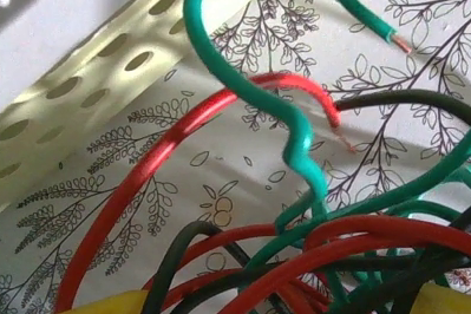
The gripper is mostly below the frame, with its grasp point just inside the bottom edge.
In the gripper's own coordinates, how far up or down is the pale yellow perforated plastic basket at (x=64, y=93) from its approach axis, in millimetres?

Up: 36 millimetres

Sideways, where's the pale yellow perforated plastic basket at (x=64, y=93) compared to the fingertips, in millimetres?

Left: 49 millimetres

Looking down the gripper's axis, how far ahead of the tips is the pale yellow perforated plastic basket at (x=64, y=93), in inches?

Approximately 1.2 inches

